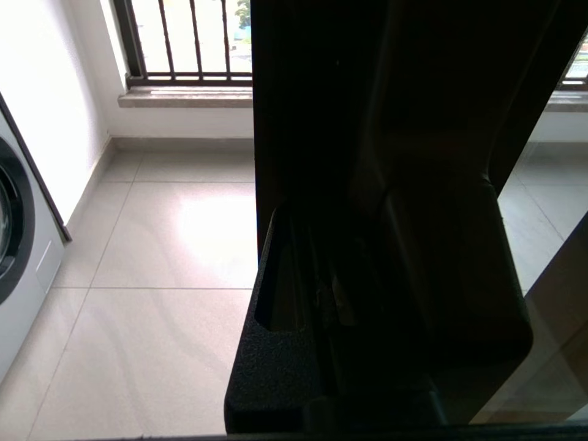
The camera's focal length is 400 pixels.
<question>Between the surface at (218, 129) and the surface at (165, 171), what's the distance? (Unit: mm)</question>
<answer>They're about 328 millimetres apart.</answer>
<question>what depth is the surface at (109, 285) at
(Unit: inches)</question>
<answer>Roughly 52.5 inches.</answer>
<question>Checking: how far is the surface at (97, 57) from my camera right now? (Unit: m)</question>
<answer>1.655 metres or so.</answer>
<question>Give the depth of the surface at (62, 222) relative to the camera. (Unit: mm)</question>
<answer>1454 millimetres, roughly.</answer>
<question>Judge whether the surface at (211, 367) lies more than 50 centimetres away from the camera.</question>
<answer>yes</answer>
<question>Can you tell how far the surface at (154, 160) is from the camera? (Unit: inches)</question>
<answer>The depth is 72.1 inches.</answer>
